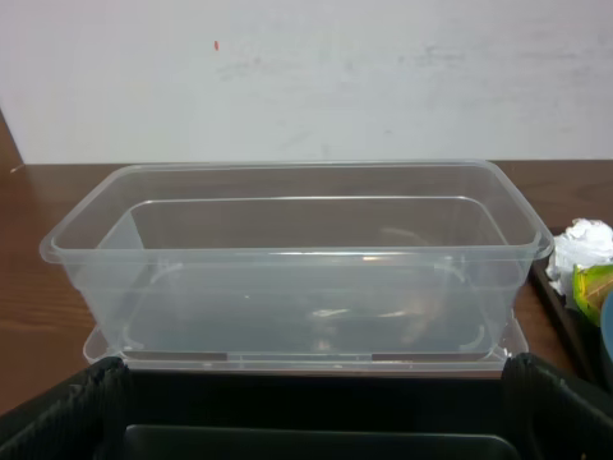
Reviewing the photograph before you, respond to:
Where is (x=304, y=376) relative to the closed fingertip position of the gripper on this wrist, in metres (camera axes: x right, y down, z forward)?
(-0.002, 0.056, 0.160)

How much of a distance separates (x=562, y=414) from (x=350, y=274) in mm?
188

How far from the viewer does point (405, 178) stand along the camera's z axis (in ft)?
1.152

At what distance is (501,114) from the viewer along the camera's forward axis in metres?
0.558

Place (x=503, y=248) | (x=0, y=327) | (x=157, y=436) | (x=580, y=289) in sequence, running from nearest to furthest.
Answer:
(x=503, y=248), (x=157, y=436), (x=580, y=289), (x=0, y=327)

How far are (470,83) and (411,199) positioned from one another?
0.910 ft

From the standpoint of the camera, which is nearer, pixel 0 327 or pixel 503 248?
pixel 503 248

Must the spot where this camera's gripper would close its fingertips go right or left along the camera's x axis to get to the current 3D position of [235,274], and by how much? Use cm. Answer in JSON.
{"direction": "left", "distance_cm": 4.6}

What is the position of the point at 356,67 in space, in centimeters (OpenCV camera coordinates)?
(6.7, -21.7, 55.0)

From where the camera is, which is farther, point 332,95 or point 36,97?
point 36,97

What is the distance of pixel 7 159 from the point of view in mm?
654

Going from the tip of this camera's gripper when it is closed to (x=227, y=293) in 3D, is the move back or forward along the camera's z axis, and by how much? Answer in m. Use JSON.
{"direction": "forward", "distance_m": 0.179}

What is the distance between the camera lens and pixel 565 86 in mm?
529

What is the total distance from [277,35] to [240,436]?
476mm

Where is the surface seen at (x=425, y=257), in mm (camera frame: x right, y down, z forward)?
(72, 17, 248)

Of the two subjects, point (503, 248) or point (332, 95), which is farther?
point (332, 95)

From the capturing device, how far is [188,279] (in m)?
0.267

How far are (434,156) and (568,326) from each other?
34.5 centimetres

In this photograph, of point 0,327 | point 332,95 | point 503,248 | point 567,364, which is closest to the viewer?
point 503,248

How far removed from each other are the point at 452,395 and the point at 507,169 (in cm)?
40.6

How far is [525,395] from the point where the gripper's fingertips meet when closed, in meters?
0.046

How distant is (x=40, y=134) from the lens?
2.166 feet

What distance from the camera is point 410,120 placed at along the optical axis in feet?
1.896

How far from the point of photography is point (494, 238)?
0.309 m

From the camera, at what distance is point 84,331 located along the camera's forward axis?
34.1 centimetres

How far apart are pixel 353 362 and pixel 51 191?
49.5 cm

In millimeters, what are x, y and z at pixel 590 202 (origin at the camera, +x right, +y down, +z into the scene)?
(330, -32, 471)
